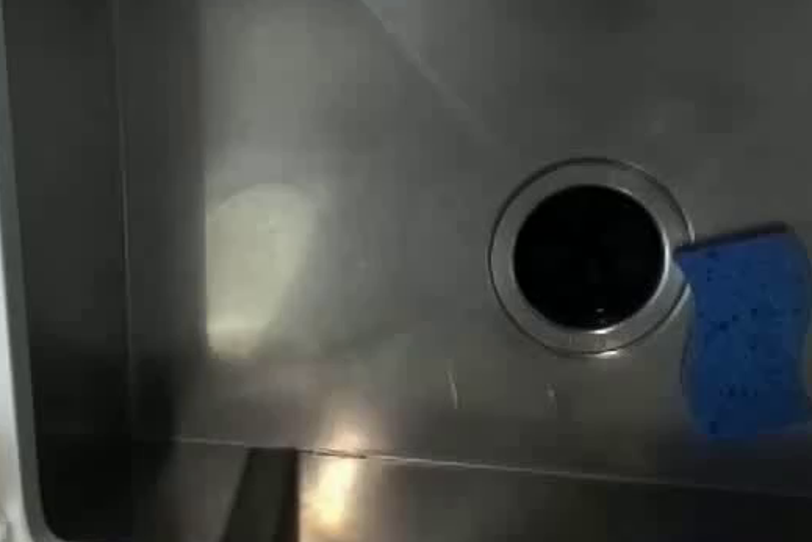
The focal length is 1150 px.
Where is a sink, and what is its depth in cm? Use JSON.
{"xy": [382, 90], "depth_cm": 65.1}
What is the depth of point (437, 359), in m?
0.701
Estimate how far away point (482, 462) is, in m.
0.719
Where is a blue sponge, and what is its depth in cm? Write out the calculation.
Location: (747, 342)
Edges: (744, 230), (753, 441)
Size in pixels = √((753 - 744)² + (441 - 230)²) = 211 px
Real size ≈ 12.9 cm
Distance = focal length × real size / size in pixels = 1150 × 12.9 / 211 = 70.3 cm
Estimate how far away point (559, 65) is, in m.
0.634
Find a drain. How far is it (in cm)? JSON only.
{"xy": [590, 256], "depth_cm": 66.9}
